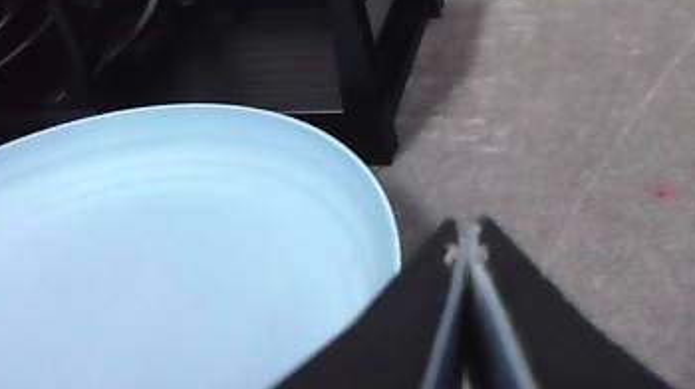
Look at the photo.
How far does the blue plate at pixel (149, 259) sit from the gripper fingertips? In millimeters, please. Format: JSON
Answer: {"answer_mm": 223}
